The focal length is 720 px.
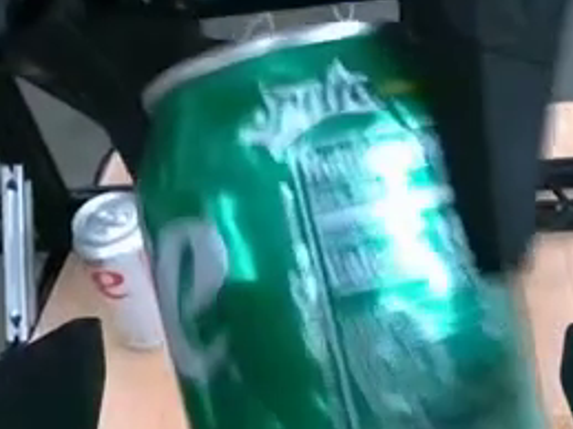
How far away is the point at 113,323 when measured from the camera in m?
0.617

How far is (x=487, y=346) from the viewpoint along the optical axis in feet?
0.369

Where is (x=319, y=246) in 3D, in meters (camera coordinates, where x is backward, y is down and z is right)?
(-0.111, 0.005, 0.005)

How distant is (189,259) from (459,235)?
44 millimetres

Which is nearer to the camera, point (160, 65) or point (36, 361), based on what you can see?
point (36, 361)

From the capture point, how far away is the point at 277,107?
0.374ft

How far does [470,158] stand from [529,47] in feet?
0.074

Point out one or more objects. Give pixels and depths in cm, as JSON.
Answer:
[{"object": "can", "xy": [339, 315], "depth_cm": 11.0}]

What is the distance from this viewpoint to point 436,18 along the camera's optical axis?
0.113 meters

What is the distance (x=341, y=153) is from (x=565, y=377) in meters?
0.048

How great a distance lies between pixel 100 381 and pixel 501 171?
0.069 metres

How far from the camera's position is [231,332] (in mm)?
116

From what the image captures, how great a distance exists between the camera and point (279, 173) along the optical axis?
0.369ft

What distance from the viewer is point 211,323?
0.118 metres

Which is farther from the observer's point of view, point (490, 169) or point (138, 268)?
point (138, 268)

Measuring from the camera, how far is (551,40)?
124 mm

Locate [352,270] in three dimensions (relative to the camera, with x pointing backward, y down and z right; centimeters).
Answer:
(-11.0, 0.9, 1.0)

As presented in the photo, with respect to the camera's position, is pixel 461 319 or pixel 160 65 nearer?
pixel 461 319
